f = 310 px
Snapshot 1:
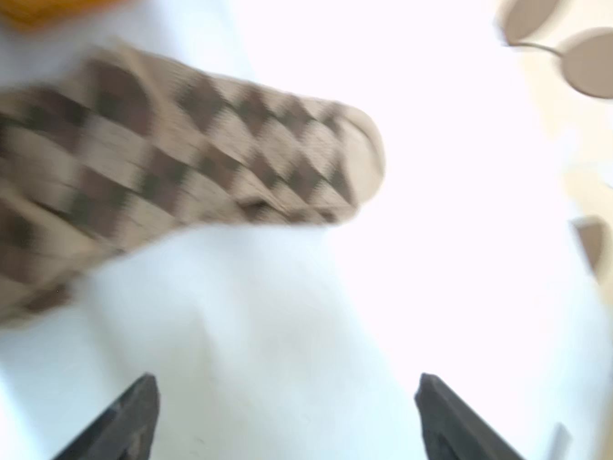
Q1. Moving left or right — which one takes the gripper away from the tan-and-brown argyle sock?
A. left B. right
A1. B

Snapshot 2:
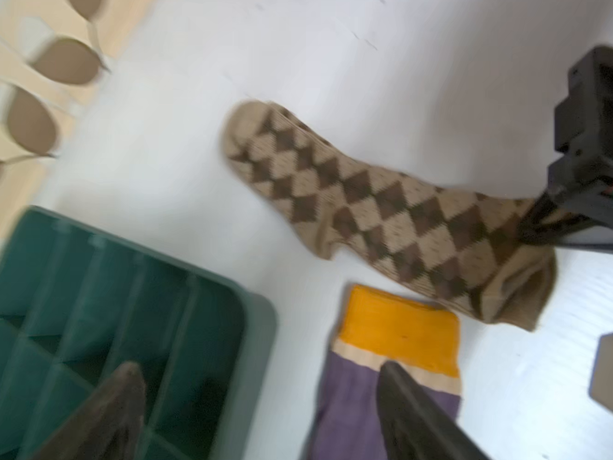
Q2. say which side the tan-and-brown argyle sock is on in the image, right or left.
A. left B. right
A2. B

